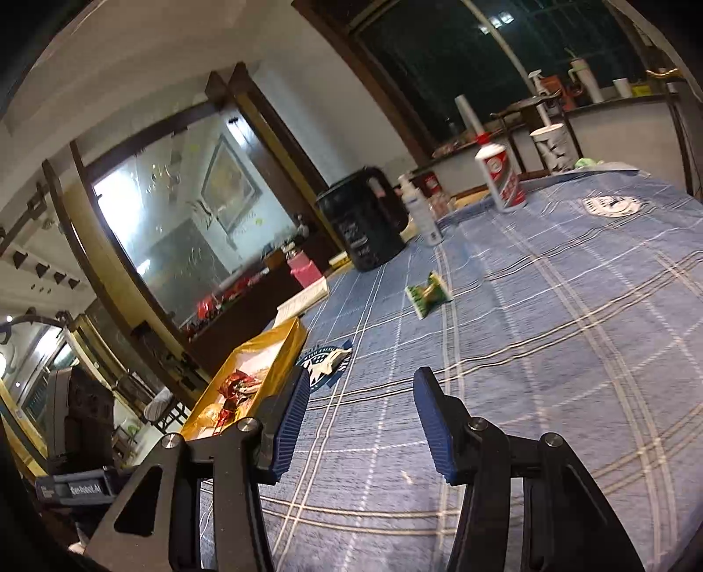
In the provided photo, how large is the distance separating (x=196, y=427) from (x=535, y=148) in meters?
1.801

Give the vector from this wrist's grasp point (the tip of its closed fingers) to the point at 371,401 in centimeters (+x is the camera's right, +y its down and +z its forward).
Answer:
(1.5, 7.7, 16.6)

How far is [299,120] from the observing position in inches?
73.74

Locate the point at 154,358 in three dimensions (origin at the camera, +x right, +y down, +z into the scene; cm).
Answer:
(-116.6, 32.2, 120.8)

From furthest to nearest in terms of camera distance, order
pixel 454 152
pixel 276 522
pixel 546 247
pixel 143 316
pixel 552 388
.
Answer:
pixel 454 152 > pixel 143 316 > pixel 546 247 > pixel 276 522 > pixel 552 388

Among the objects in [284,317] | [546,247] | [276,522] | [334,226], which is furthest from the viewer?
[284,317]

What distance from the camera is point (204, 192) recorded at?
1553 mm

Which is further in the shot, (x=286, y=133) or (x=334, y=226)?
(x=286, y=133)

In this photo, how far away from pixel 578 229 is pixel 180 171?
6.926ft

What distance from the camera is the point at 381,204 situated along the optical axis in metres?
0.655

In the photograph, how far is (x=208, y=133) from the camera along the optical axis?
1574 millimetres

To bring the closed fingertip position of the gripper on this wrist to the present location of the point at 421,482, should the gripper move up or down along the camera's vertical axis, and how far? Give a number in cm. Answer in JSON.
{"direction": "down", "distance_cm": 10.9}

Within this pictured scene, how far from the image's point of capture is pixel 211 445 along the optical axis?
0.229 ft

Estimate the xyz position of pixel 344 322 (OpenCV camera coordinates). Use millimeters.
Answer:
(-26, 38, 518)

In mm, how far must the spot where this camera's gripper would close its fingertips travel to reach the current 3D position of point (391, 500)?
137

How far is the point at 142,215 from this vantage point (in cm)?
125.5

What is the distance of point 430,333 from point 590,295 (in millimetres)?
210

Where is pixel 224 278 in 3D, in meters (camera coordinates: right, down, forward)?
(-0.894, -0.159, 1.649)

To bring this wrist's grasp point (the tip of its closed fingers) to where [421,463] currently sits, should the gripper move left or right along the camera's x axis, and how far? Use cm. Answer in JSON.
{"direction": "right", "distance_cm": 5.2}

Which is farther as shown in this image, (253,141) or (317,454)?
(253,141)

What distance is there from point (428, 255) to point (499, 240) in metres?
0.165

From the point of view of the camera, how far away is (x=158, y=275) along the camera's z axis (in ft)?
4.289

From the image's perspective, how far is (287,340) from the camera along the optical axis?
1.631ft

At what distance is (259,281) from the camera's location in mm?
1614

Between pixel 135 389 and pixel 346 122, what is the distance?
10.600ft

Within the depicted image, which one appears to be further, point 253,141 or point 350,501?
point 253,141

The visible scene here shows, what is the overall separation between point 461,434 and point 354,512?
0.591 feet
